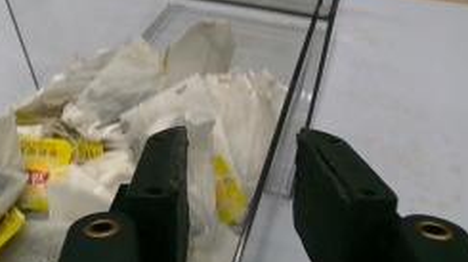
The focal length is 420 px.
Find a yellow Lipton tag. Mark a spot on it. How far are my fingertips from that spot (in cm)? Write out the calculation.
Where the fingertips would meet: pixel (240, 173), depth ≈ 11.2 cm
Yellow Lipton tag: pixel (232, 201), depth ≈ 16.4 cm
Forward = object depth − fingertip depth = 16.4 − 11.2 = 5.2 cm
Right of the fingertips ≈ 0.1 cm
Down from the fingertips ≈ 1.4 cm
Total distance = √(forward² + right² + down²) = √(5.2² + 0.1² + 1.4²) = 5.4 cm
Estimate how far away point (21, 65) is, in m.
0.33
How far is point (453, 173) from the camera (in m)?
0.24
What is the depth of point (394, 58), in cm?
32.8
